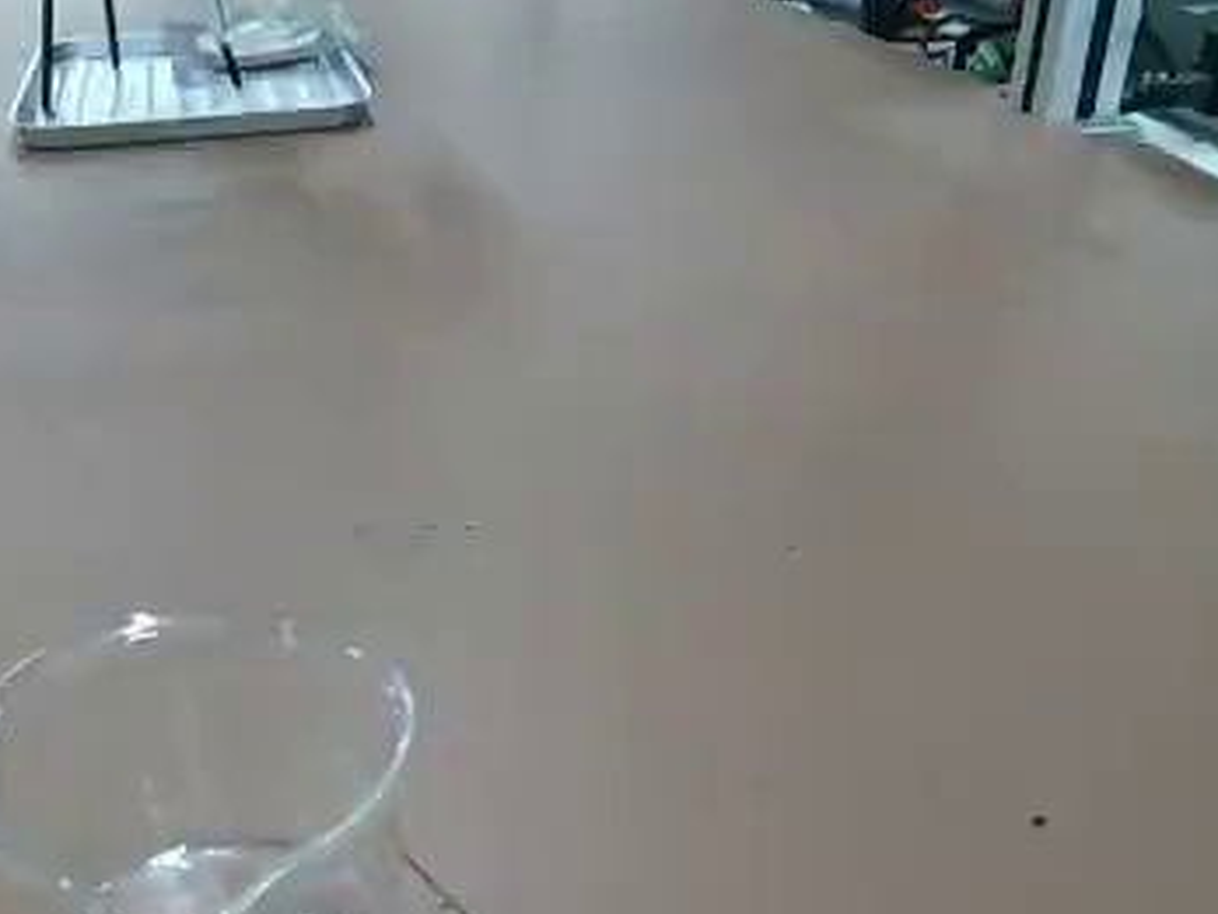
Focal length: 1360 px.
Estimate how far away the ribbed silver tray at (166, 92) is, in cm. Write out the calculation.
True size ≈ 20.2 cm
Opposite edges: (16, 96), (362, 69)
Size in the image = √((362 - 16)² + (96 - 69)²) = 347 px
Distance from the camera = focal length · true size / size in the image = 1360 · 20.2 / 347 = 79.2 cm
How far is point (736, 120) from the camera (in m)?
0.725
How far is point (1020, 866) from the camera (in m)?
0.243
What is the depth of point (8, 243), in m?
0.581
